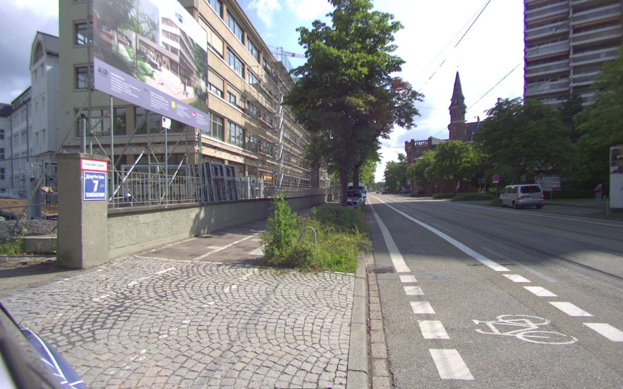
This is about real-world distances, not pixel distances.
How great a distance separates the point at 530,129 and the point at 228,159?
97.4ft

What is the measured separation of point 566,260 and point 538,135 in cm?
2967

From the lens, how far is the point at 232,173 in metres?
15.7

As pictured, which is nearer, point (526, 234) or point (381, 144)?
point (526, 234)

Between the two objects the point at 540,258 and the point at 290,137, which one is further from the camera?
the point at 290,137

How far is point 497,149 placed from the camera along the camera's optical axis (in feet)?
115

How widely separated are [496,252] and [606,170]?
39.8 metres

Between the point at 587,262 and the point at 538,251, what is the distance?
3.40 ft

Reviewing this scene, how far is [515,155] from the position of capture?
30.6 meters

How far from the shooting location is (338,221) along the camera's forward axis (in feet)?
35.2

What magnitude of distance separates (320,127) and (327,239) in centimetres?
965

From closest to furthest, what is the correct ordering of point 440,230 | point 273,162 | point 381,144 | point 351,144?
point 440,230, point 351,144, point 381,144, point 273,162

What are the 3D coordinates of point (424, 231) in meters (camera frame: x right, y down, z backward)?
(4.06, 1.30, -11.19)

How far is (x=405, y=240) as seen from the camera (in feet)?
31.1

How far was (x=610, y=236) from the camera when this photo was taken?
9283mm

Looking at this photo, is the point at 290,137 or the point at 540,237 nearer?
the point at 540,237

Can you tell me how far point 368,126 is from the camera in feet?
48.2

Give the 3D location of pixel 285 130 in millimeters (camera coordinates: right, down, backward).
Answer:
(-3535, -10408, -54751)

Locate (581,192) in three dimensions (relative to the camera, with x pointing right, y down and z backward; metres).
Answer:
(32.33, -0.10, -38.03)

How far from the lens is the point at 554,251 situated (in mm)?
7088

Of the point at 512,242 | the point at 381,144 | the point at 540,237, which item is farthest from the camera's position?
the point at 381,144

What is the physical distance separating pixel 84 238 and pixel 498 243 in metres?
9.23

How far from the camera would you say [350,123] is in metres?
15.0
